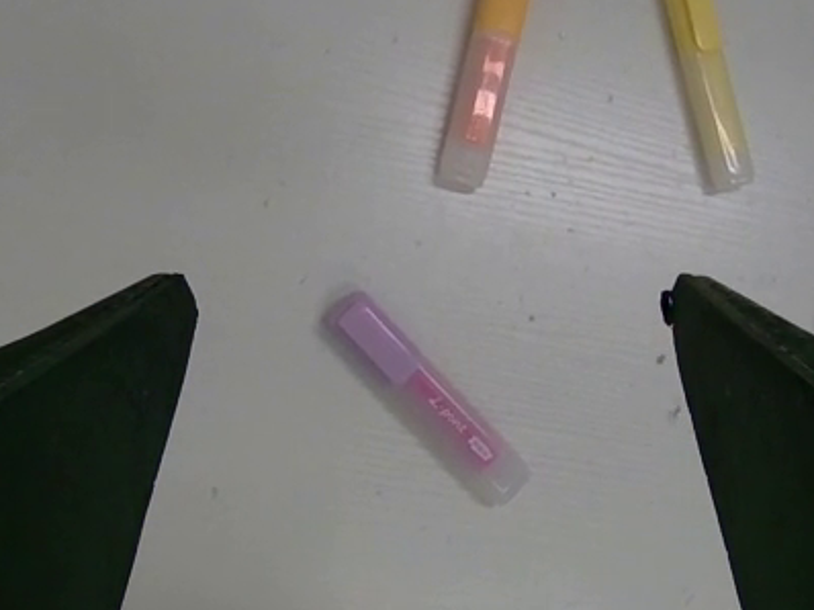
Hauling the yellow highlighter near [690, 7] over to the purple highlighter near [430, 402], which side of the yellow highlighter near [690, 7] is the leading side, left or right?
Left.
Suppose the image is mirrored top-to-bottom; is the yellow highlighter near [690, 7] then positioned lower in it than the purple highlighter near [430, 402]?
Yes.
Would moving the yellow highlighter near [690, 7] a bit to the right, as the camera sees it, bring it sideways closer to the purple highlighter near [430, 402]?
No.
